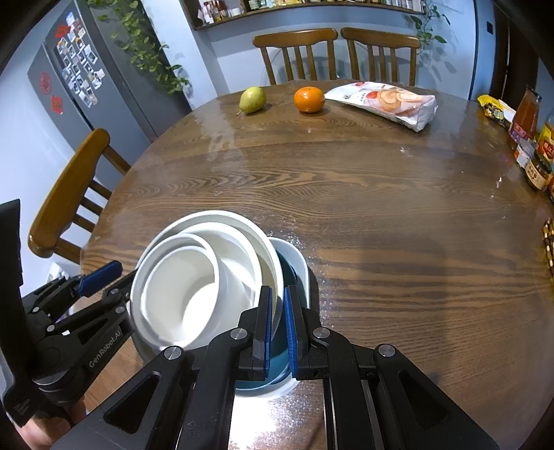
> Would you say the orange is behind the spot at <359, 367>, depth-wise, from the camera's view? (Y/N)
Y
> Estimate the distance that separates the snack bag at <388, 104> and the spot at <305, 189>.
23.4 centimeters
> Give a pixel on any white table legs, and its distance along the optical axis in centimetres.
I can't tell, because I don't see any white table legs.
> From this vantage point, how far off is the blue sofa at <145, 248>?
I'd need a view that shows the blue sofa, and this one doesn't.
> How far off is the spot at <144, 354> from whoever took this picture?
12.0 centimeters
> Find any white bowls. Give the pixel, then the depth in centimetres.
<208, 277>, 17.2 centimeters
